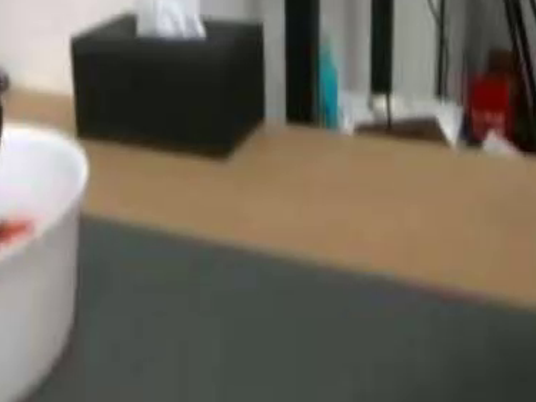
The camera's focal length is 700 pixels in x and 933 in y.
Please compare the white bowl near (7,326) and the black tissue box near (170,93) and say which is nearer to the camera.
white bowl
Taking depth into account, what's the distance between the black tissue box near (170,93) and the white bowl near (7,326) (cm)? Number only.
38.6
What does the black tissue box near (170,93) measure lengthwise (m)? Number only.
0.227
